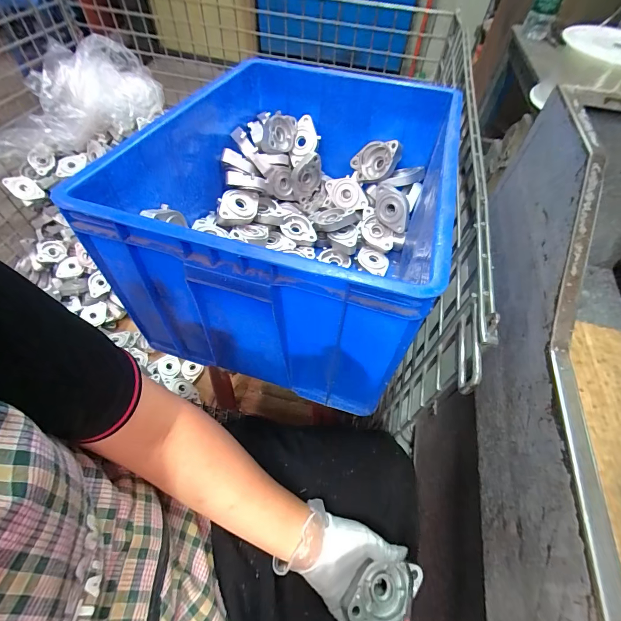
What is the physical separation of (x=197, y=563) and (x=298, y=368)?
24.6 centimetres

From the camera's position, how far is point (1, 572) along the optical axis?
173 millimetres

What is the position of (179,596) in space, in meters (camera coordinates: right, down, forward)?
(-0.129, 0.282, 0.330)

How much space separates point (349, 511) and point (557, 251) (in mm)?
382

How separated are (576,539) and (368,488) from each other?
0.836 ft

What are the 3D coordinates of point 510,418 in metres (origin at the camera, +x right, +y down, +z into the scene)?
(0.203, 0.109, 0.340)

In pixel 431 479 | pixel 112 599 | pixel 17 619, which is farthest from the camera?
pixel 431 479

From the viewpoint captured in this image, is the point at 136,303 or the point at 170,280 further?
the point at 136,303

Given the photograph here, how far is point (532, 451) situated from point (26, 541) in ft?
1.205

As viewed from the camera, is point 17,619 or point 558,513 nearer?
point 17,619

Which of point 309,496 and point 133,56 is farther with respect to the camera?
point 133,56

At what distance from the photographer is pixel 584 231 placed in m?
0.306

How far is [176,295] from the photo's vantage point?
16.72 inches

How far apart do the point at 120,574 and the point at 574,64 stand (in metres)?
1.575

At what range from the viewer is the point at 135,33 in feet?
3.269

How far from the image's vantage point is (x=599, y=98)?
0.402 metres

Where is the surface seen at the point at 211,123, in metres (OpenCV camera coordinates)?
(-0.174, -0.329, 0.590)

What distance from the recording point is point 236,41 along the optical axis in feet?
3.205

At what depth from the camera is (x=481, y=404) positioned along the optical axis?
40.7 centimetres

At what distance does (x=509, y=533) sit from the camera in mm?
299

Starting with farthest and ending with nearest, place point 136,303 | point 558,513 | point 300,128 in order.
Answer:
point 300,128, point 136,303, point 558,513

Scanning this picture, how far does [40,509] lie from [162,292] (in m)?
0.278

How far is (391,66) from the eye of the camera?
1.029m
